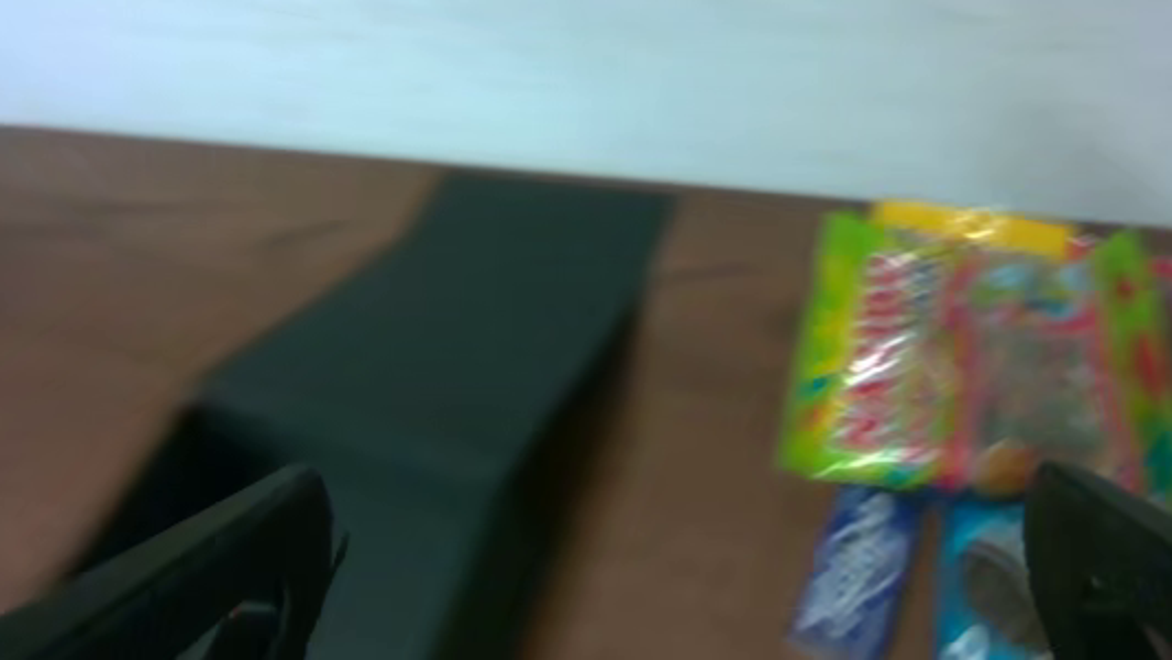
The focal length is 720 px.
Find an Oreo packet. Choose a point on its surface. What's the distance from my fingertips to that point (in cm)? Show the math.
Where the fingertips would meet: pixel (664, 523), depth ≈ 9.5 cm
Oreo packet: pixel (845, 612), depth ≈ 31.8 cm
Forward = object depth − fingertip depth = 31.8 − 9.5 = 22.3 cm
Right of the fingertips ≈ 8.0 cm
Down from the fingertips ≈ 12.3 cm
Distance = √(forward² + right² + down²) = √(22.3² + 8.0² + 12.3²) = 26.7 cm
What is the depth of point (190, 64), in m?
0.620
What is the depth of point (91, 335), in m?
0.543
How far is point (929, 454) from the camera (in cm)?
34.1
